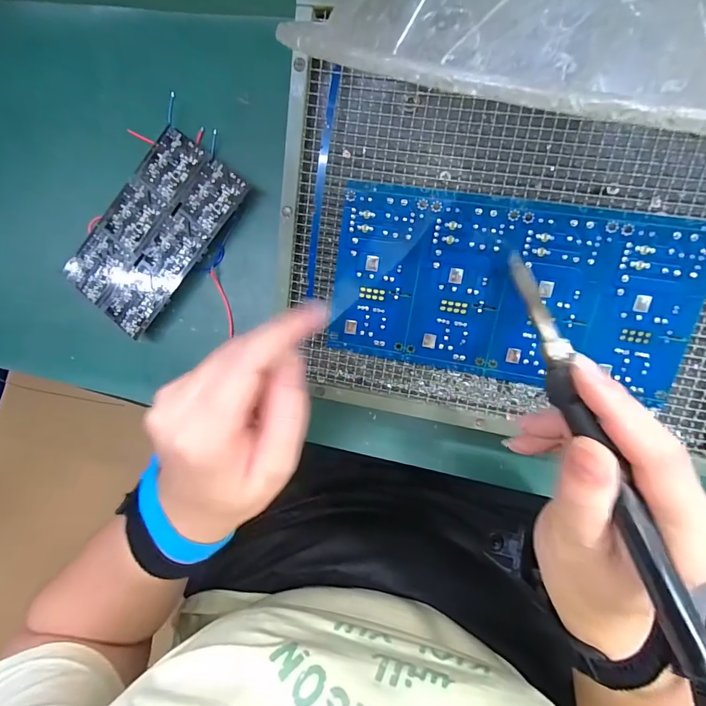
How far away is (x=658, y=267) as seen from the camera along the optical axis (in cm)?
22.4

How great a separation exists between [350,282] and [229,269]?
130 millimetres

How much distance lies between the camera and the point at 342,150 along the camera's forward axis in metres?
0.24

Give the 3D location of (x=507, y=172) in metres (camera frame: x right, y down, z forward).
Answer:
(0.089, -0.108, 0.237)

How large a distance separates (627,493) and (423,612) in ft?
0.73

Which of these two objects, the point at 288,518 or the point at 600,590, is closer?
the point at 600,590

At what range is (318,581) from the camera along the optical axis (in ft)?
1.21

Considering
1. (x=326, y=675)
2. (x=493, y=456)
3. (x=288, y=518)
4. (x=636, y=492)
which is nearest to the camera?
(x=636, y=492)

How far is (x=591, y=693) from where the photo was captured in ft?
1.05

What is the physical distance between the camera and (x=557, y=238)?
0.23m

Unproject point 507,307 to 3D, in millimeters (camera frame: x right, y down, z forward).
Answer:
(88, -29, 243)

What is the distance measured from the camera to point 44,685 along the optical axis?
248mm

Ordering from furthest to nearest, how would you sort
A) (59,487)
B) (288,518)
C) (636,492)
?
1. (59,487)
2. (288,518)
3. (636,492)

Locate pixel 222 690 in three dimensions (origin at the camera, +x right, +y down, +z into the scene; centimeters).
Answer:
(-6.7, 16.6, 22.2)

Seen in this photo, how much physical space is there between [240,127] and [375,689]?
15.06 inches

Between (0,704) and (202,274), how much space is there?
281 mm

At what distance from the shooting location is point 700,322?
9.96 inches

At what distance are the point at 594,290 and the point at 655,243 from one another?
0.118 ft

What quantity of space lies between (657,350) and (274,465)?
216 millimetres

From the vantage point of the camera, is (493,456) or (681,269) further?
(493,456)

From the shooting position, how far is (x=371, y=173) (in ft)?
0.81

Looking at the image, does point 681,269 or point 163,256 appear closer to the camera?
point 681,269

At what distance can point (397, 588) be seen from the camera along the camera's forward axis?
0.35 metres
